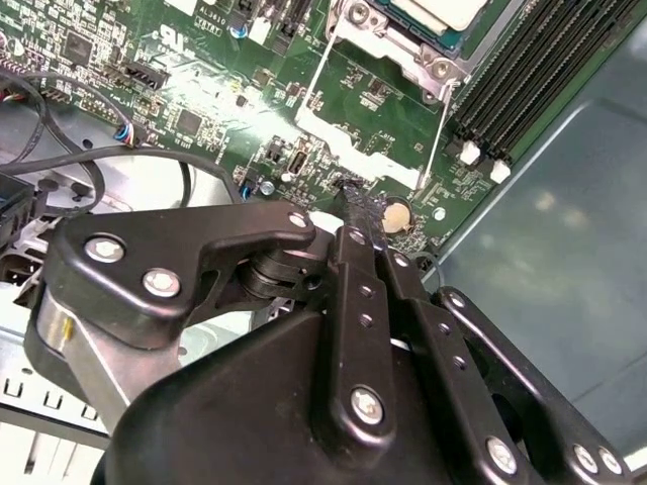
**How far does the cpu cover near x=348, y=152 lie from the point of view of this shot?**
Around 0.160 m.

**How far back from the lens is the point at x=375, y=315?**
Around 0.087 m.

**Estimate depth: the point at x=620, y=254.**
Around 0.145 m.

